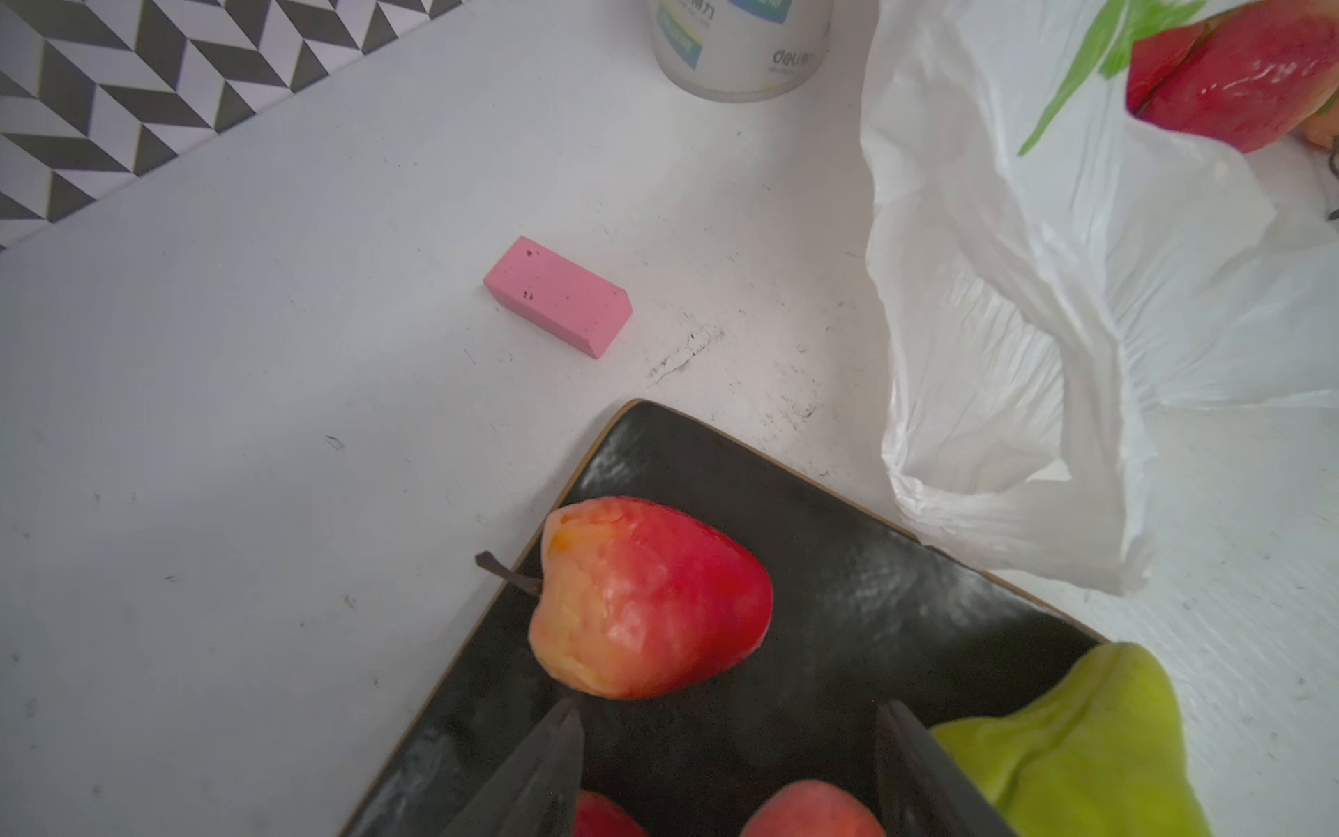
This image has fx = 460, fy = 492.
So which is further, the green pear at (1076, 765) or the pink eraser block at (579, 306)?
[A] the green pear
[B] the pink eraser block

[B]

